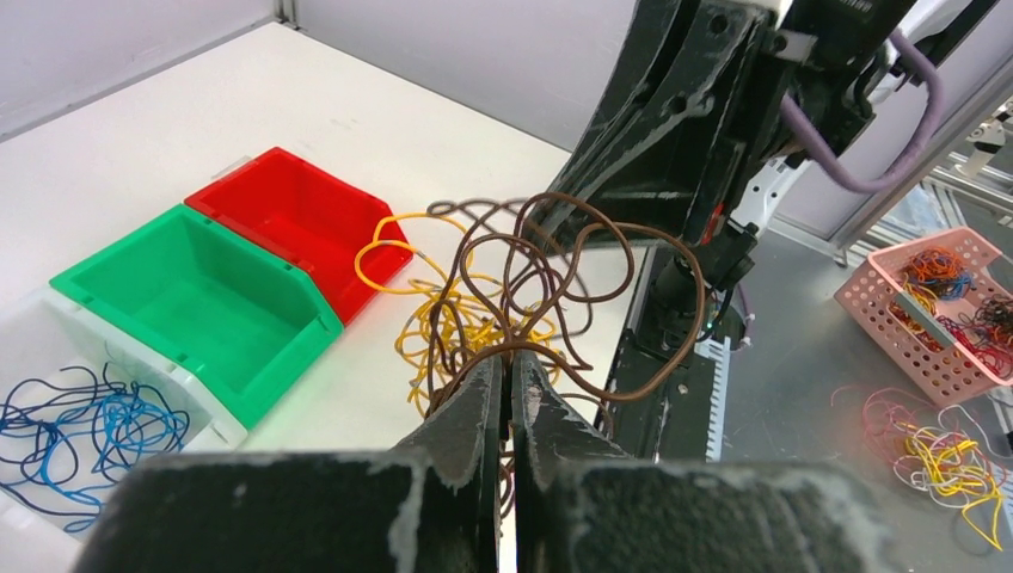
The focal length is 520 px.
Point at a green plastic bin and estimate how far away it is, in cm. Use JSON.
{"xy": [191, 289], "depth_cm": 49.6}
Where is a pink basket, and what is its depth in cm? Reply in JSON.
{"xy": [951, 375], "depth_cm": 62.2}
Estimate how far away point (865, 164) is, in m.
0.751
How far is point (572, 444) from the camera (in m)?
0.077
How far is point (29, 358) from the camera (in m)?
0.384
